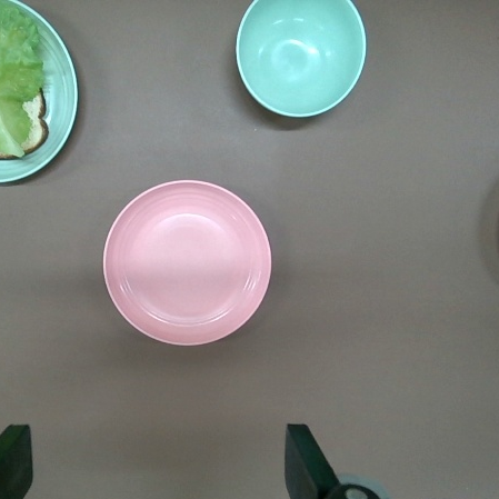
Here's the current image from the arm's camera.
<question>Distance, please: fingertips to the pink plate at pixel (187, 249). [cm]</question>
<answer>~37.2 centimetres</answer>
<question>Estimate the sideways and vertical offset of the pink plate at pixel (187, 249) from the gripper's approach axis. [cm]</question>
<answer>right 1.0 centimetres, up 5.7 centimetres</answer>
